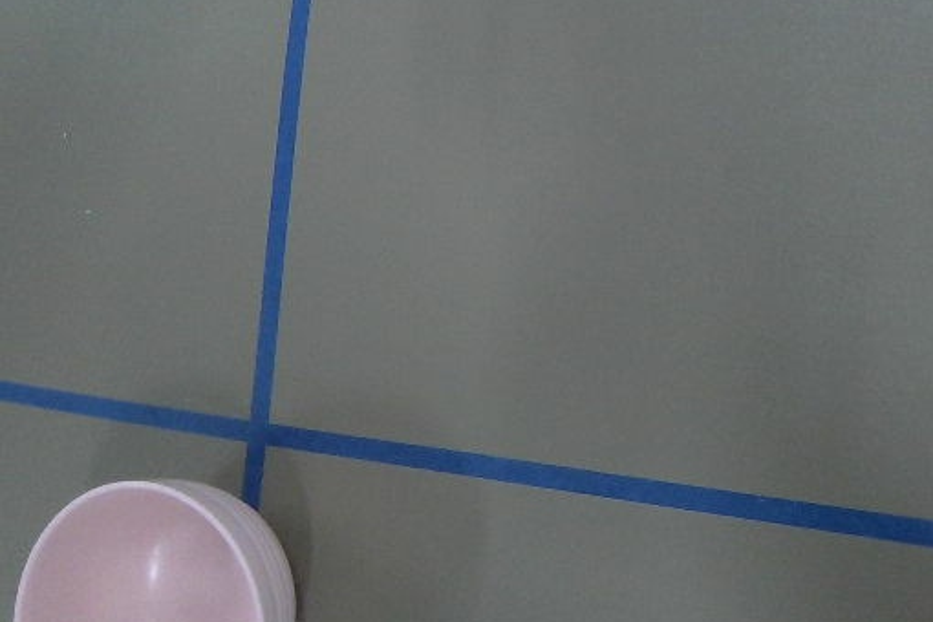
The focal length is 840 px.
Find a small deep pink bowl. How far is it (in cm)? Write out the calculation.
Position in the image: (139, 555)
Opposite edges: (30, 557), (284, 557)
Apparent span = 284 − 30 = 254 px
Actual span ≈ 10.6 cm
Depth = focal length × actual span ÷ apparent span = 840 × 10.6 ÷ 254 = 35.1 cm
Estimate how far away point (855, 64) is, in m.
0.344
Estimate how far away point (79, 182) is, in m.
0.430
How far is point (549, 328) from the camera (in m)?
0.364
